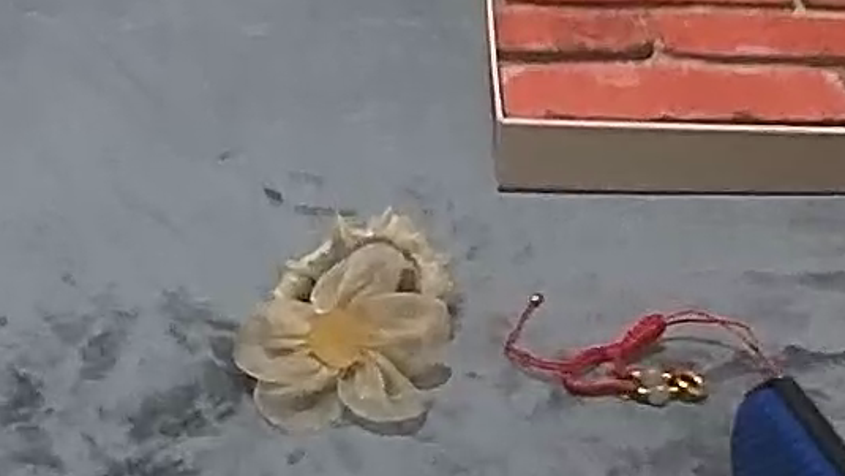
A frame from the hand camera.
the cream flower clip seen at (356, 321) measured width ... 7.2 cm
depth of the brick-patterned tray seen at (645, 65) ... 52.2 cm
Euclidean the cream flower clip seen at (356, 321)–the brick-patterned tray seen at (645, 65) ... 27.8 cm
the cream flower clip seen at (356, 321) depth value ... 32.1 cm
